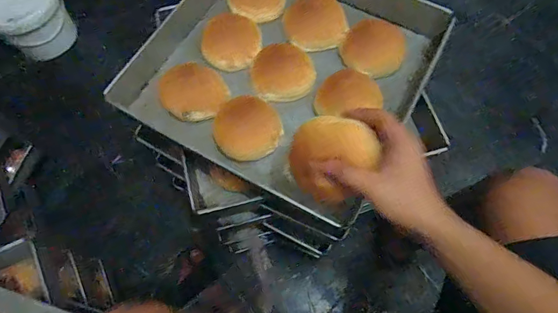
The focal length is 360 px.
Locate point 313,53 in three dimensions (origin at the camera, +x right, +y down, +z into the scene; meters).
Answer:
(0.059, -0.177, 0.622)

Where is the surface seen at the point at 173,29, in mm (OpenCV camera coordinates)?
(-183, -221, 623)

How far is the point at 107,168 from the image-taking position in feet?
3.359

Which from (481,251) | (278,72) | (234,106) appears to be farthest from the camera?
(278,72)

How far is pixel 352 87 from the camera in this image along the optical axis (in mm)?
564

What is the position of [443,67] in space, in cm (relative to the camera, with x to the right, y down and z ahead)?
(25.0, -13.5, 54.9)

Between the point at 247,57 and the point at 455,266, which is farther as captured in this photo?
the point at 247,57

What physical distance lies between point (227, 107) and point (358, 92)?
0.666 ft

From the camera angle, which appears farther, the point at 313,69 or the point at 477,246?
the point at 313,69

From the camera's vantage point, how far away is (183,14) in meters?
0.622

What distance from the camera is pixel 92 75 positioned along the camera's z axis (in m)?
1.243

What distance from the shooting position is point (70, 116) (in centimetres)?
114.5

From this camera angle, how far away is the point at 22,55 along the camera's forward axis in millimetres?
1125

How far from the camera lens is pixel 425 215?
1.146 feet

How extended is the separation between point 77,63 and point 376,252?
3.748 ft

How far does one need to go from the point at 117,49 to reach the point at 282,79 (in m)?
0.942

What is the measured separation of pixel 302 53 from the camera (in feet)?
1.941

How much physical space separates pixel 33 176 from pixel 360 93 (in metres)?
0.881

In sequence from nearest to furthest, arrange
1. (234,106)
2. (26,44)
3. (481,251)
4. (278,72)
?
(481,251)
(234,106)
(278,72)
(26,44)

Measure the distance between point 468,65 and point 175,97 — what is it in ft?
1.450

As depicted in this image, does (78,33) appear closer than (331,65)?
No

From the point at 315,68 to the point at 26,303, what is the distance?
0.557 metres

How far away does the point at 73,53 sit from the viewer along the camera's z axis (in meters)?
1.201
